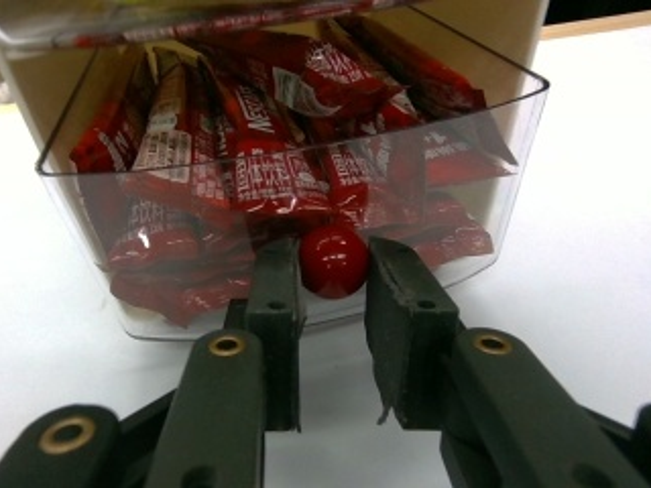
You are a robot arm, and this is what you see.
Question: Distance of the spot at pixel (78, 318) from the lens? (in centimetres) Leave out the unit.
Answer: 16.7

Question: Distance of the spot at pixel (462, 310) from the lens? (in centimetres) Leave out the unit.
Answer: 16.5

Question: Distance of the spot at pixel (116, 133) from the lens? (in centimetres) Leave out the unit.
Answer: 11.9

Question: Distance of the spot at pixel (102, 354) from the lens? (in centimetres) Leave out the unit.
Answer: 15.4

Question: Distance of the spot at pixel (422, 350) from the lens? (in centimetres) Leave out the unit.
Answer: 7.7

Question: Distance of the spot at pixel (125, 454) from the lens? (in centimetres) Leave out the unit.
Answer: 5.9

